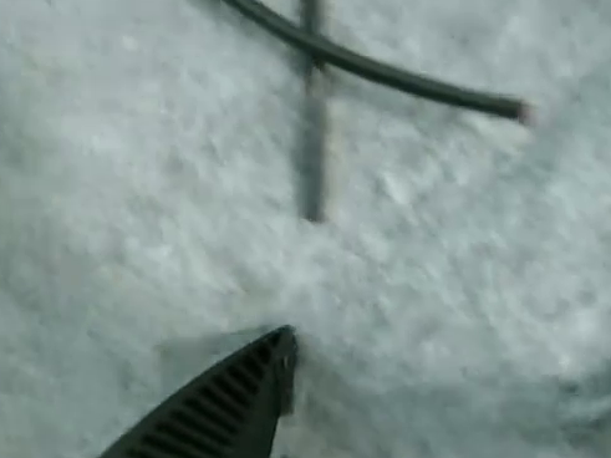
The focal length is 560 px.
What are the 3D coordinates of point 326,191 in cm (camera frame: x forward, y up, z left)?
(10.3, 0.7, -0.4)

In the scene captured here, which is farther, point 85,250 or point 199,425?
point 85,250

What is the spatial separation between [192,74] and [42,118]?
3.2 centimetres

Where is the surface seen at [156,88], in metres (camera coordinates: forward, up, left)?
(0.104, 0.025, 0.027)

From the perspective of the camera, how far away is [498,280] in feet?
0.334

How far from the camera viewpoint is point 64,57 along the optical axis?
0.349ft

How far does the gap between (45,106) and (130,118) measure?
17 mm

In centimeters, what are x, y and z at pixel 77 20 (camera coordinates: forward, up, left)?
(10.4, 3.7, 4.1)

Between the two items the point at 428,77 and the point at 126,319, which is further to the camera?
the point at 126,319

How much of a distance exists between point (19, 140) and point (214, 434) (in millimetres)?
69

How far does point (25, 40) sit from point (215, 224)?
0.159 feet

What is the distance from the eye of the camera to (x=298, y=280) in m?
0.109

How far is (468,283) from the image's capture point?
10.3 centimetres

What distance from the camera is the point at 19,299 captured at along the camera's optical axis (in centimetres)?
12.1

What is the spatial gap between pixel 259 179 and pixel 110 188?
30 millimetres

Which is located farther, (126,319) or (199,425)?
(126,319)

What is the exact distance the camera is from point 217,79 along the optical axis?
0.101 m

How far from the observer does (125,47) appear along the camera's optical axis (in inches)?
4.07

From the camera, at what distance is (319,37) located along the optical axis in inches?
3.78

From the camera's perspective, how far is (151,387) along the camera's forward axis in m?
0.119

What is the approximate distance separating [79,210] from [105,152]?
0.045 feet
